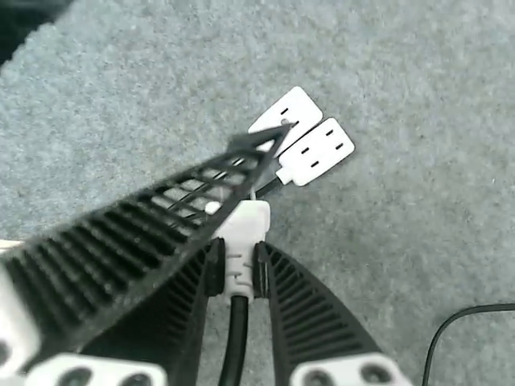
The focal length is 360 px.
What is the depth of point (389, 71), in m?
0.281
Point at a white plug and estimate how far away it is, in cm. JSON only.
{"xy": [326, 145], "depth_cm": 25.7}
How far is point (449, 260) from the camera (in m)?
0.281
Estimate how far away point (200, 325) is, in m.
0.100
